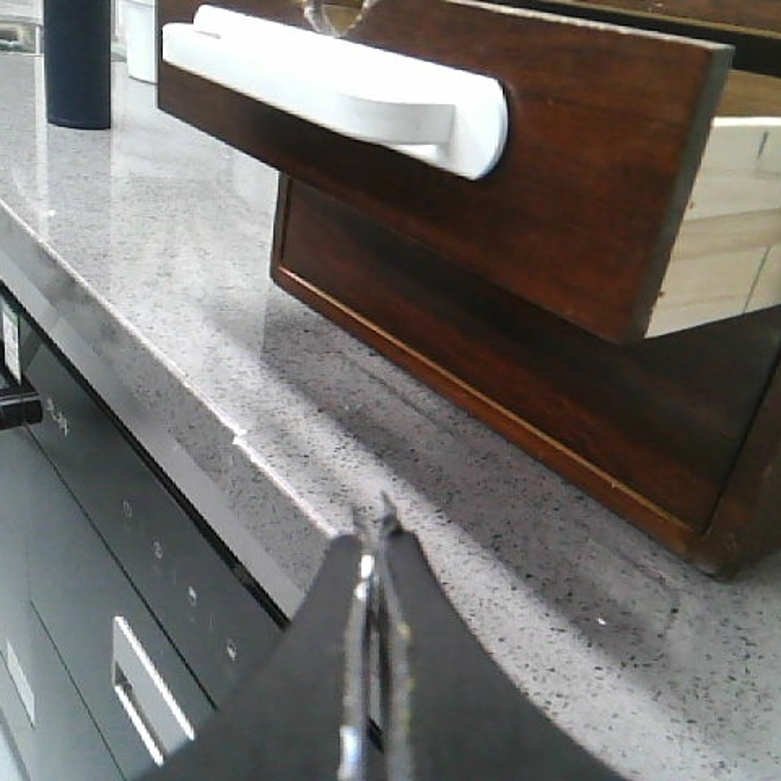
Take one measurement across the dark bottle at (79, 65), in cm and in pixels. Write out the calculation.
True span ~ 6.9 cm
Endpoints: (43, 65), (111, 65)
Span in pixels = 111 - 43 = 68 px
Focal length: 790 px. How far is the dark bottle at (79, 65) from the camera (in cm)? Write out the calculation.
Depth = focal length * true span / span in pixels = 790 * 6.9 / 68 = 80.2 cm
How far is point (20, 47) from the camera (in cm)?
136.6
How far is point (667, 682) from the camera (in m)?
0.26
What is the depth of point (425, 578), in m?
0.10
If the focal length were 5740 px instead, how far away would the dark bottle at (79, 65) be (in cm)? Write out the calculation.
Depth = focal length * true span / span in pixels = 5740 * 6.9 / 68 = 582.4 cm
